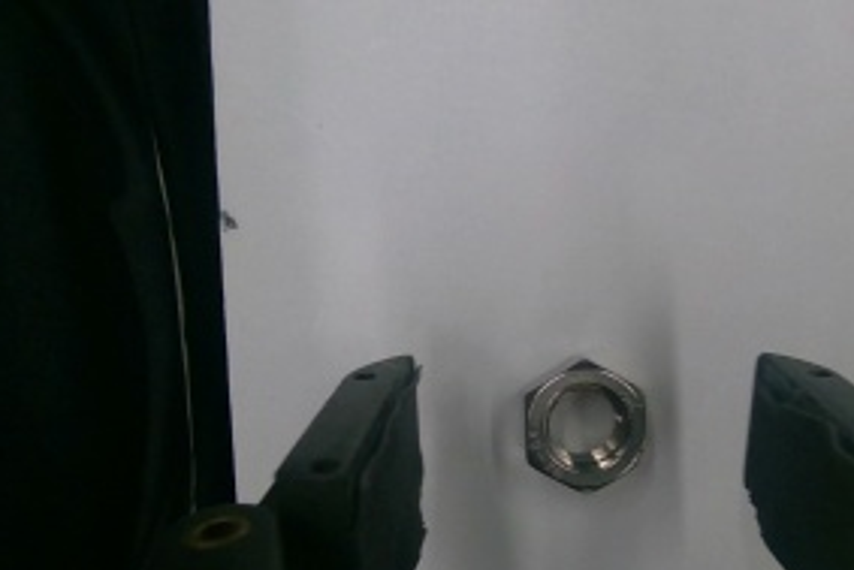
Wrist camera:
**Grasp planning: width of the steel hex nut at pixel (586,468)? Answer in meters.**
0.02 m

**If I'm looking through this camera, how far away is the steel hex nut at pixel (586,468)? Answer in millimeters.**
118 mm

